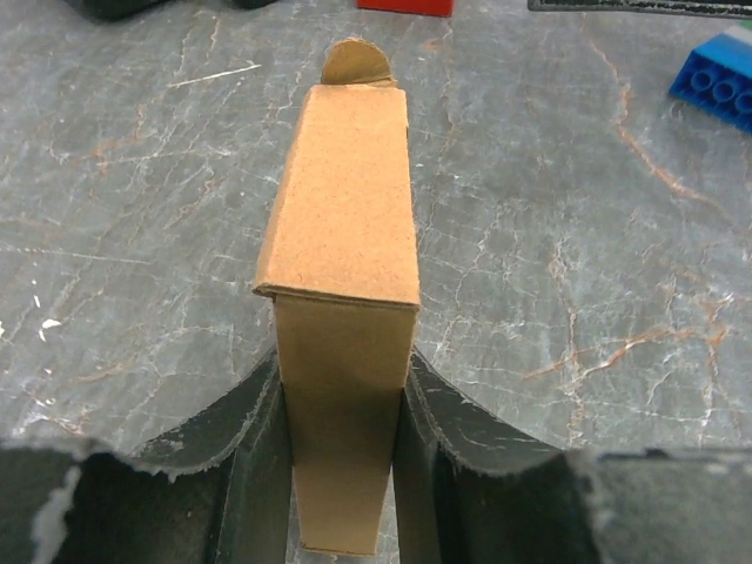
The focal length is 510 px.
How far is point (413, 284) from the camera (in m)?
0.09
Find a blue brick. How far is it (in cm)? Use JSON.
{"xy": [742, 82], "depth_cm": 33.3}
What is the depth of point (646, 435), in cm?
21.5
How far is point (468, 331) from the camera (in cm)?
24.5
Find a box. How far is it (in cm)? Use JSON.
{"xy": [336, 275], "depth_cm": 8.7}
